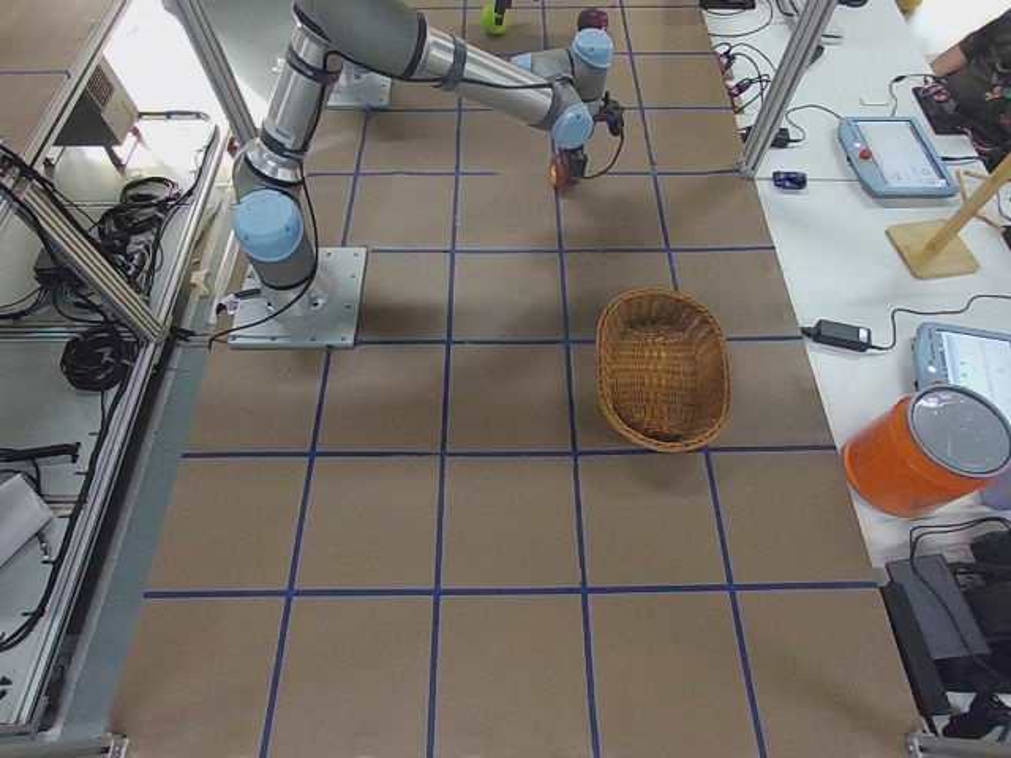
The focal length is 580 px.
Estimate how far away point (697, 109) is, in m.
1.538
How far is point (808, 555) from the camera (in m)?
0.968
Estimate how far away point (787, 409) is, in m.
1.096
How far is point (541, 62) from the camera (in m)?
1.077
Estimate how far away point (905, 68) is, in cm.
174.6
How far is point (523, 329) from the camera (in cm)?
119.4
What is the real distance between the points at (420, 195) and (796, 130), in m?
1.053
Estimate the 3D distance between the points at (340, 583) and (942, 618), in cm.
95.4
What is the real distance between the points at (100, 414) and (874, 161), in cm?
234.1
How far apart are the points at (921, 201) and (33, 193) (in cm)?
222.5
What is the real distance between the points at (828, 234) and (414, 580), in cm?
124.1
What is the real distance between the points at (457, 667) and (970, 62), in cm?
230.3
